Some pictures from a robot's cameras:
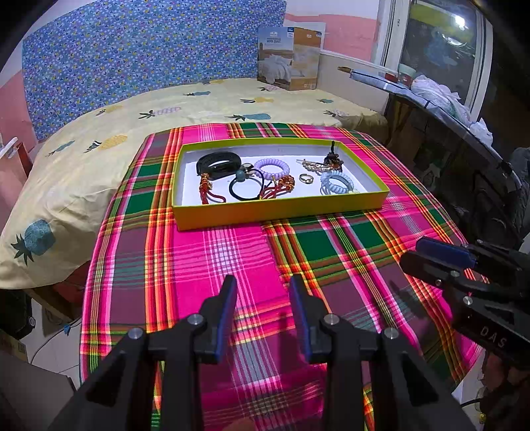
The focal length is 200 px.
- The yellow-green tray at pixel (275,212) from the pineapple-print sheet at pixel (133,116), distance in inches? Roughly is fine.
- Somewhere around 36 in.
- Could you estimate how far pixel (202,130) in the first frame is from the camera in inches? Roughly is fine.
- That's 15 in.
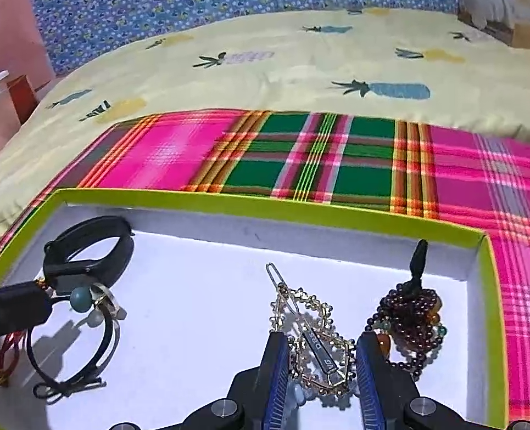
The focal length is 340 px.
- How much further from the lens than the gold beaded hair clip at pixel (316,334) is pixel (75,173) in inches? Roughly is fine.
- 7 in more distance.
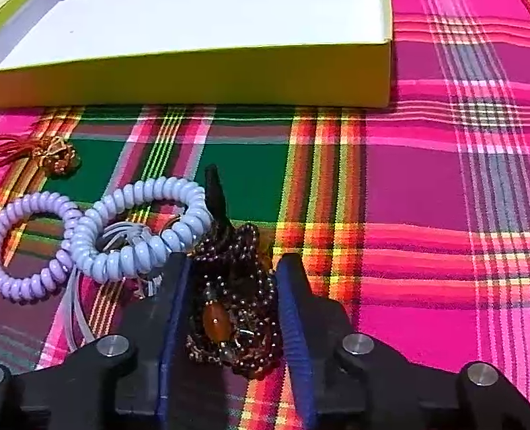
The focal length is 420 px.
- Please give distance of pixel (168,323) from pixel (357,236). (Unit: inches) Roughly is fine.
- The distance is about 3 in.
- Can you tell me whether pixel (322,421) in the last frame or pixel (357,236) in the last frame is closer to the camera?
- Pixel (322,421) in the last frame sits closer.
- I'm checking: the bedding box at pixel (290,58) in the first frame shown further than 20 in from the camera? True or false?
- True
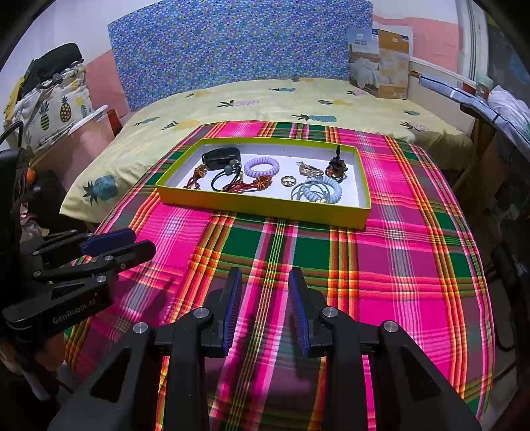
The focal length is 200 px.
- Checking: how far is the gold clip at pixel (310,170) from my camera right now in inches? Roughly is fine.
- Maybe 11 in.
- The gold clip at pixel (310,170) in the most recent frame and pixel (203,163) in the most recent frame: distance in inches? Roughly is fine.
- It comes to 7 in.
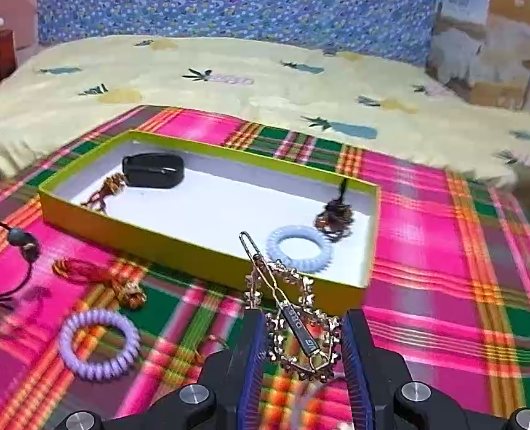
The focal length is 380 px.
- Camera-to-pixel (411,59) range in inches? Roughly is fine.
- About 60 in.
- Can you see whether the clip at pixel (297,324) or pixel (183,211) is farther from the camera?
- Pixel (183,211) is deeper.
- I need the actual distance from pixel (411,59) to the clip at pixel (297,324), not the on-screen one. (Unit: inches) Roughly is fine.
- I'd say 68 in.
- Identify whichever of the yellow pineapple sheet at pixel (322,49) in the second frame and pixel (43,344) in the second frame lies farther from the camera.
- The yellow pineapple sheet at pixel (322,49) in the second frame, I'd say.
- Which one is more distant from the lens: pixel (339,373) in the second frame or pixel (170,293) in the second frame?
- Looks like pixel (170,293) in the second frame.
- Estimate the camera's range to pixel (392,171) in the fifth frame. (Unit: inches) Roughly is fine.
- Looks like 18 in.
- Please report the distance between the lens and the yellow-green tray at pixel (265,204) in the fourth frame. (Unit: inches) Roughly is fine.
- About 9 in.
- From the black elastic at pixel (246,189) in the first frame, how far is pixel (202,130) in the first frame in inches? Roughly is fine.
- It comes to 9 in.
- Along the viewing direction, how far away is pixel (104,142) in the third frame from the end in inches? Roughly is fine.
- About 7 in from the camera.
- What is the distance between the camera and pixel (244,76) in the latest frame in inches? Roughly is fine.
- About 42 in.
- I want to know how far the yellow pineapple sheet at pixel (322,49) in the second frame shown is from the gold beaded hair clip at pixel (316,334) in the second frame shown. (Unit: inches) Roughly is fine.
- 31 in
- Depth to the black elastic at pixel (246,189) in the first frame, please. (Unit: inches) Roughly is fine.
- I'd say 10 in.
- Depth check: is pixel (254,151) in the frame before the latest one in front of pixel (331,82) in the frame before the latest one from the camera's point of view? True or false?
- True
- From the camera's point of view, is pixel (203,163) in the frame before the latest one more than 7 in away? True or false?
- True
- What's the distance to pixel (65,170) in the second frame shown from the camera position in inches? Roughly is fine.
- Approximately 12 in.
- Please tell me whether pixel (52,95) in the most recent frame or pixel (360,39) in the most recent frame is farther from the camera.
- Pixel (360,39) in the most recent frame is the farther one.
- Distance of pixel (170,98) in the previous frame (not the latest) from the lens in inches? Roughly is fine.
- I'd say 44 in.
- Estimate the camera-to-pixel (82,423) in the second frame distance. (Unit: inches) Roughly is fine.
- Roughly 5 in from the viewpoint.
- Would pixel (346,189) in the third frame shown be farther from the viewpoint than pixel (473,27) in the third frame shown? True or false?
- False
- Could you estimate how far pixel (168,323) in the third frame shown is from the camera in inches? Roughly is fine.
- The camera is 3 in from pixel (168,323) in the third frame shown.
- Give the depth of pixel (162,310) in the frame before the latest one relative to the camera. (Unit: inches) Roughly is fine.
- Approximately 7 in.
